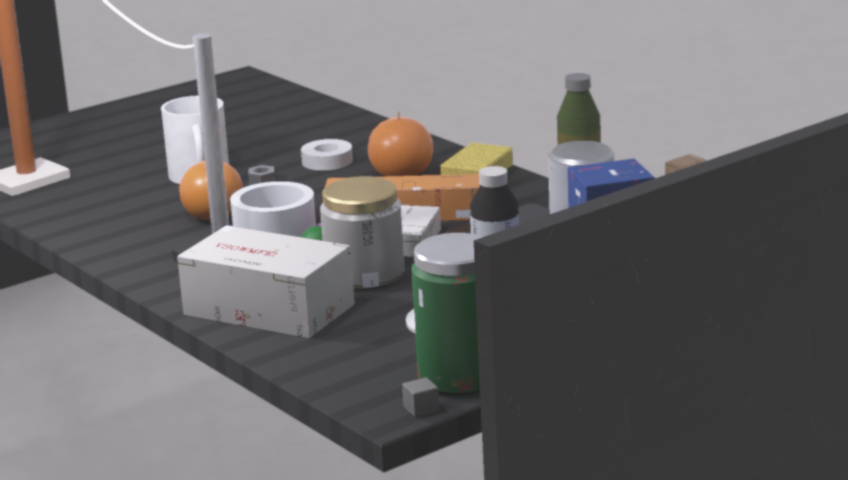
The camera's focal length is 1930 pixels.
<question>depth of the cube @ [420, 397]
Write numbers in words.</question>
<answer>one hundred eighty-one centimetres</answer>
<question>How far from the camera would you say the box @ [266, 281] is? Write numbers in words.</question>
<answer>one hundred ninety-nine centimetres</answer>
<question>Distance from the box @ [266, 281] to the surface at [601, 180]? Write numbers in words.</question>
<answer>thirty-six centimetres</answer>
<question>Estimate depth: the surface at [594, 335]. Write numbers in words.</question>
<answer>one hundred sixty-three centimetres</answer>
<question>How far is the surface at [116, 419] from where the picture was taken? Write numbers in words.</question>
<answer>three hundred sixty-one centimetres</answer>
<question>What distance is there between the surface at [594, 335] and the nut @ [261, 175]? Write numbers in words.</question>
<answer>eighty-seven centimetres</answer>
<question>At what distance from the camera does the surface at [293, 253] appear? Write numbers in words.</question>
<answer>two hundred three centimetres</answer>
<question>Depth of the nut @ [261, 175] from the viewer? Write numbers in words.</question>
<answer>two hundred forty-one centimetres</answer>
